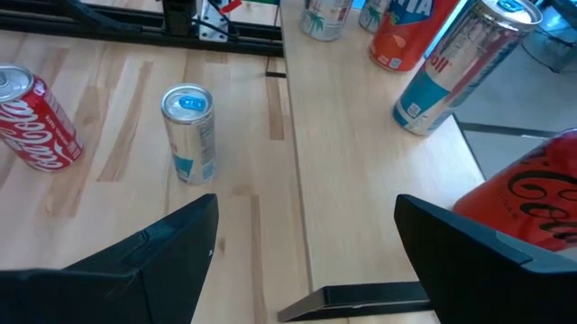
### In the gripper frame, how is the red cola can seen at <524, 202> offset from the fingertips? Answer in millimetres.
147 millimetres right, 40 millimetres down, 76 millimetres forward

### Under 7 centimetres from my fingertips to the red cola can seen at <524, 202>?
no

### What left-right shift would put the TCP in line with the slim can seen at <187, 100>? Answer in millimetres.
114 millimetres left

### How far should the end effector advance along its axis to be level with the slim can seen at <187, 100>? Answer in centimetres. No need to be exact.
21 centimetres

